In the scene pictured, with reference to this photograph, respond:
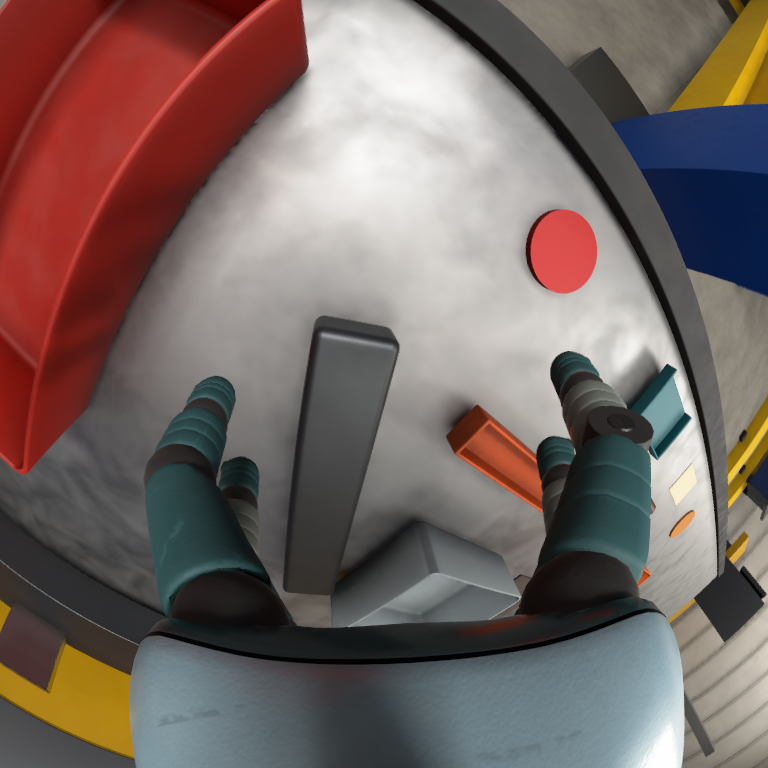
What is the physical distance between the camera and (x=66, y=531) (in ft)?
0.857

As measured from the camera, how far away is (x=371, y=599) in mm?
260

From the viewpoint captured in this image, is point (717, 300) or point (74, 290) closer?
point (74, 290)

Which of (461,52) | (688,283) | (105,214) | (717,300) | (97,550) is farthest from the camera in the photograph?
(717,300)

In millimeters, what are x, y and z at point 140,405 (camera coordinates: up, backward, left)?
(-16, -215, 183)

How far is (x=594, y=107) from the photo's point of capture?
0.151 metres

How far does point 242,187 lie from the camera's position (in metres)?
0.168

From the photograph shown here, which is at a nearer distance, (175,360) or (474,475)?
(175,360)

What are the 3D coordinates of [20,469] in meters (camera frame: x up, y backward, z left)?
(-0.053, -0.125, 0.227)

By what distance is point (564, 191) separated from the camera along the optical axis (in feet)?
0.628

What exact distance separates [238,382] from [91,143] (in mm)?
201

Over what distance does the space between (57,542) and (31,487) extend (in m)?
0.099

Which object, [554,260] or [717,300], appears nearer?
[554,260]

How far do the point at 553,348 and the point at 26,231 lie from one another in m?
0.413

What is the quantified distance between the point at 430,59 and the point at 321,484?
287 millimetres

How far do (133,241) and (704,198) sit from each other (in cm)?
98.6

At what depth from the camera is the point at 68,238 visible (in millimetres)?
149

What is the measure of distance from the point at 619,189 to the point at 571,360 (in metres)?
0.182

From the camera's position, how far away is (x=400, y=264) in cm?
20.2

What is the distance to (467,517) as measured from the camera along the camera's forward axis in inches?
12.25

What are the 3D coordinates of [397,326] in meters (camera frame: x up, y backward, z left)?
(0.037, -0.220, -0.009)

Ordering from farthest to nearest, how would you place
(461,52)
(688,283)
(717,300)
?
(717,300)
(688,283)
(461,52)

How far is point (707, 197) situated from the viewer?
0.454 meters
